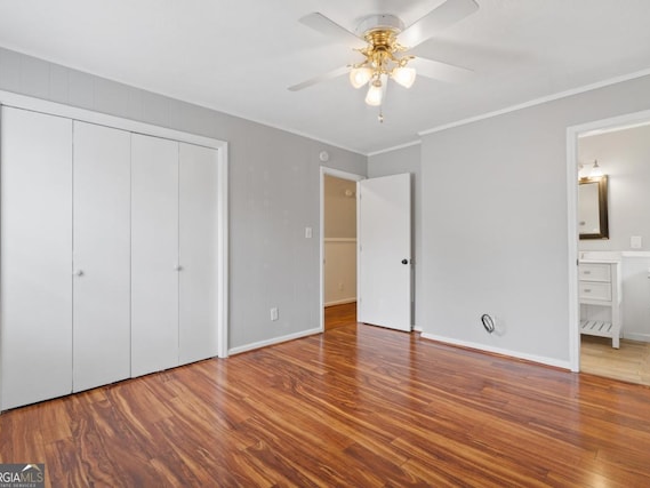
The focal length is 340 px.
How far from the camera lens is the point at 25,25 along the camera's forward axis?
2035mm

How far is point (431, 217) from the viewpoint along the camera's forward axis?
3.79 meters

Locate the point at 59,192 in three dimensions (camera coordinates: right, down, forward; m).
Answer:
(-1.85, -0.36, 2.44)

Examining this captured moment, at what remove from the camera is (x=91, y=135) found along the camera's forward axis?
2574mm

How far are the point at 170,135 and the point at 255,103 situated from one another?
796 millimetres

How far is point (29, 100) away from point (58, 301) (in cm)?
137

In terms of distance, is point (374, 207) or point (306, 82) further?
point (374, 207)

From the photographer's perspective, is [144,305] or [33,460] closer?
[33,460]

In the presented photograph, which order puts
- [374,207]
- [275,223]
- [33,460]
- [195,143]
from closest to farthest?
[33,460] → [195,143] → [275,223] → [374,207]

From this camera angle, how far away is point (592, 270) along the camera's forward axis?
348 centimetres

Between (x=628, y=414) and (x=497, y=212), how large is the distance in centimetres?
185

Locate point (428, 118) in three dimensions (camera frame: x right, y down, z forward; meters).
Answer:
(1.07, -1.29, 3.44)

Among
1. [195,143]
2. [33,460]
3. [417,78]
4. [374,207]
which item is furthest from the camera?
[374,207]

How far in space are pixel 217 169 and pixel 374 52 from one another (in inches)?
74.6

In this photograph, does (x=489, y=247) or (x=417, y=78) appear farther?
(x=489, y=247)

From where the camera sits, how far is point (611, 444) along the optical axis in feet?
5.90

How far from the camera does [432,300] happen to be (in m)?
3.76

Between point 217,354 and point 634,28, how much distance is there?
13.0 feet

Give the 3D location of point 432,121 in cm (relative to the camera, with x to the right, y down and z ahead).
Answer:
(114, -129, 353)

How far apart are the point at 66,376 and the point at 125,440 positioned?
90 centimetres

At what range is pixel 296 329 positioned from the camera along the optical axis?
392 cm

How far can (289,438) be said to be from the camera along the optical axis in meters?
1.94

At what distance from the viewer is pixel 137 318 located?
9.23 feet
